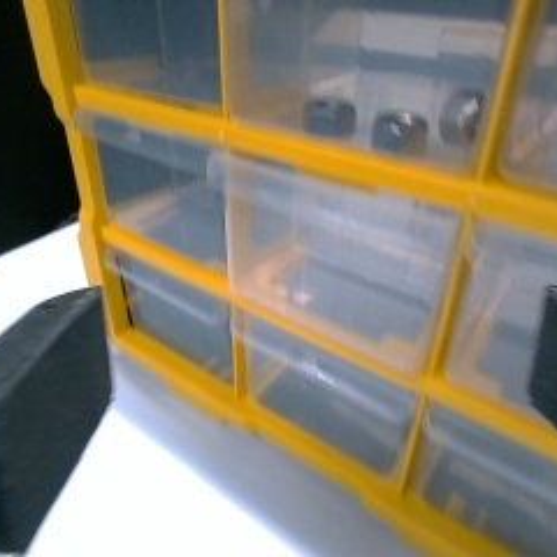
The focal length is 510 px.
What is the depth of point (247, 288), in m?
0.28
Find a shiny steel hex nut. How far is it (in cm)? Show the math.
Location: (400, 126)
Edge pixels: (374, 133), (425, 133)
Apparent size = 425 − 374 = 51 px
Real size ≈ 2.0 cm
Distance from the camera = focal length × real size ÷ apparent size = 510 × 2.0 ÷ 51 = 20.0 cm
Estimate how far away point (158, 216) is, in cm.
31.4
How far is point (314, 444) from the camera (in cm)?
31.5
